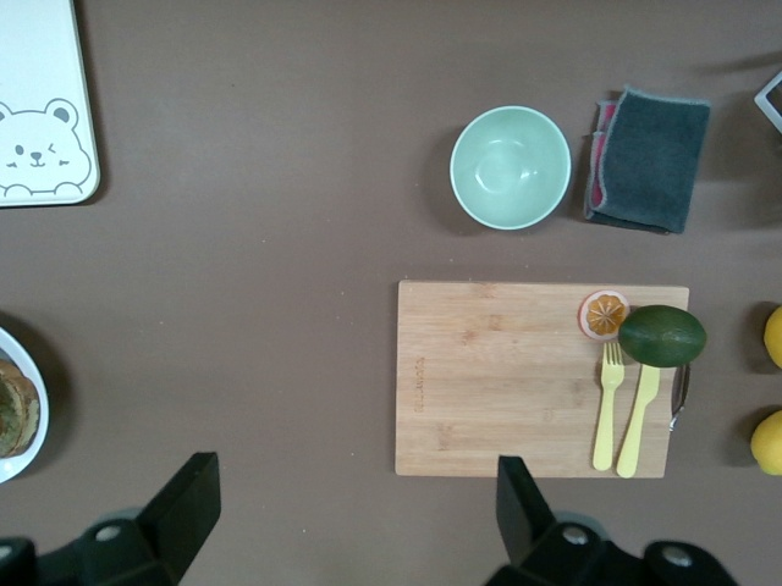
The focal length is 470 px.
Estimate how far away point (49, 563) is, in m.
0.103
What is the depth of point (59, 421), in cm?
57.7
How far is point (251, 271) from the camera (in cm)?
54.1
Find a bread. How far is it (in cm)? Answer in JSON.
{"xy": [20, 405], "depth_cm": 52.4}
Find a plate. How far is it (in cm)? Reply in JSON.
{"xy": [12, 350], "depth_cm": 52.9}
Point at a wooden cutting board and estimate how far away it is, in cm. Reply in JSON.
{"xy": [497, 366], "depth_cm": 54.6}
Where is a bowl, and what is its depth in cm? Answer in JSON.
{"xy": [511, 153], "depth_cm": 49.8}
